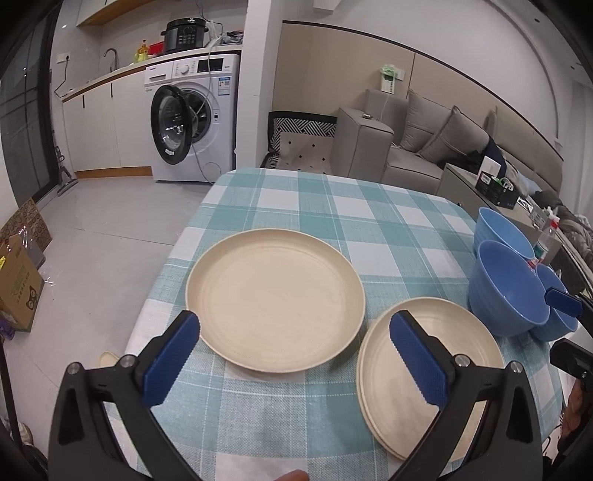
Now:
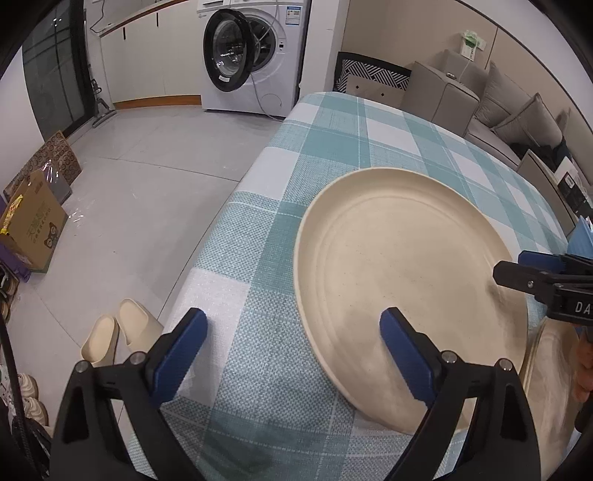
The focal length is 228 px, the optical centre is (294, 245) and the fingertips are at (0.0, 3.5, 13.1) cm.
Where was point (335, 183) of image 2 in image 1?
[212, 248]
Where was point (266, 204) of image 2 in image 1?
[182, 263]
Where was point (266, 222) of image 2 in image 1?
[182, 273]
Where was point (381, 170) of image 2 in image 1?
[245, 233]
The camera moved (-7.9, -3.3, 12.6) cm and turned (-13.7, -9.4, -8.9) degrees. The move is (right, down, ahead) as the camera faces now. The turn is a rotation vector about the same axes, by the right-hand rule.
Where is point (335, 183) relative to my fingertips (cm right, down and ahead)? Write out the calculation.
Match in image 1: (212, 248)
Lens distortion: too large to triangulate
Depth ≈ 15.0 cm
Right of the camera ≈ 2.8 cm
Down from the camera ≈ -4.3 cm
Offset = (right, down, depth) − fingertips = (2.8, -4.3, 15.0) − (0.0, 3.5, 13.1) = (2.8, -7.8, 1.9) cm
Between the fingers? no
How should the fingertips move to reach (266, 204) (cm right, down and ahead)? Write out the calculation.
Match in image 1: (182, 263)
Lens distortion: too large to triangulate
Depth ≈ 17.1 cm
Right of the camera ≈ -2.2 cm
Down from the camera ≈ -3.2 cm
Offset = (right, down, depth) − fingertips = (-2.2, -3.2, 17.1) − (0.0, 3.5, 13.1) = (-2.2, -6.7, 4.0) cm
Between the fingers? no
